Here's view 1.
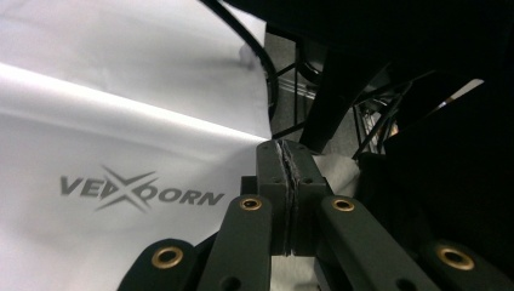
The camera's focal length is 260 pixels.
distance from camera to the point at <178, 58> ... 10.1in.
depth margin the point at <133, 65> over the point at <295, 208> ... 5.9in.
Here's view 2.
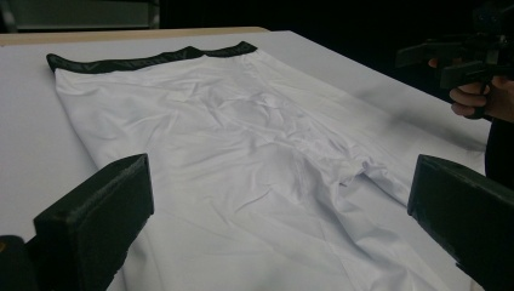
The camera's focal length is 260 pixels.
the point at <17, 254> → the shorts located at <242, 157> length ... 8.2in.
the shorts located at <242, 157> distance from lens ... 9.9in.
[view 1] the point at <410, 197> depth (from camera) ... 10.4in.
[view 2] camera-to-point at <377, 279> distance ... 7.2in.
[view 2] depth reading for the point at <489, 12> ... 13.0in.
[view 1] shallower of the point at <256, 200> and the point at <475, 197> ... The point at <256, 200>.
